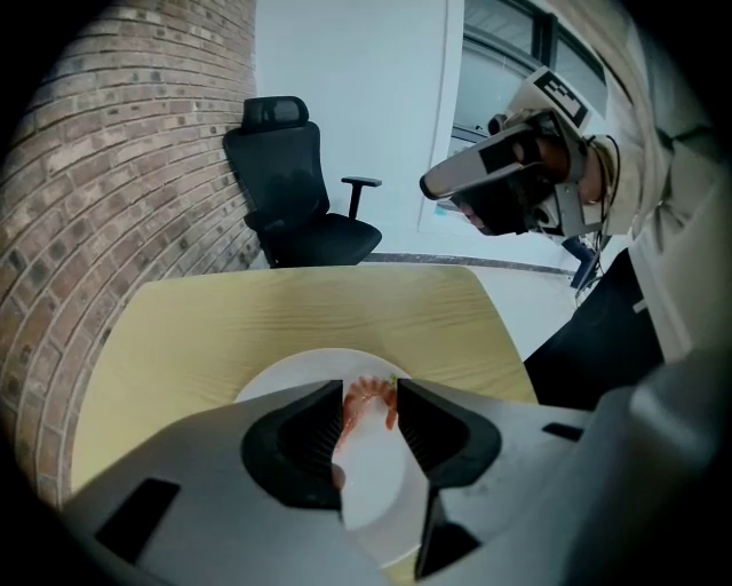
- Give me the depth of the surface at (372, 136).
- Estimated at 859 mm.
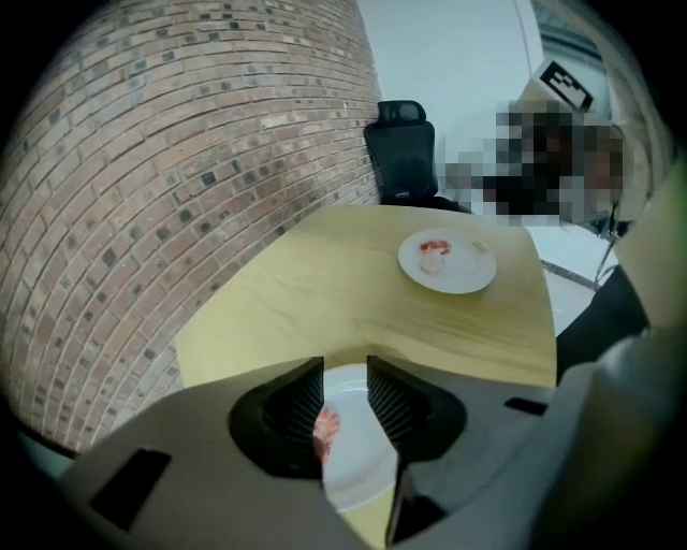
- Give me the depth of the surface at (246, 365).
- Estimated at 190 mm.
